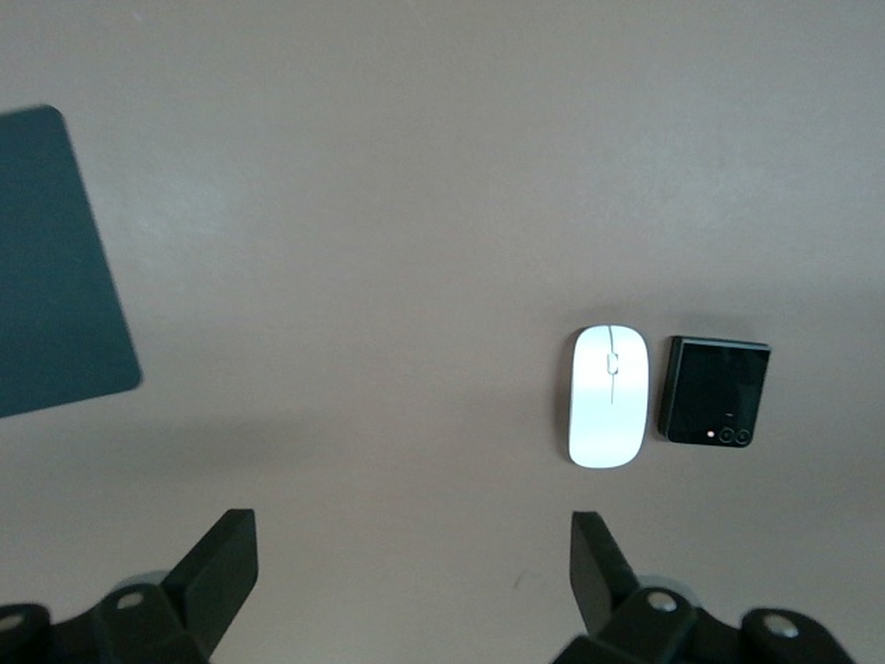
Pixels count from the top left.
1. In cm, what are the coordinates of the mouse in a camera-aligned frame (x right, y down, z forward) whose origin is the gripper's fingertip point?
(13.2, -1.9, 23.7)
2. Express the phone's location in a fingertip-centered frame whose axes match the camera (x right, y down, z forward). Units: cm.
(21.8, -1.9, 25.4)
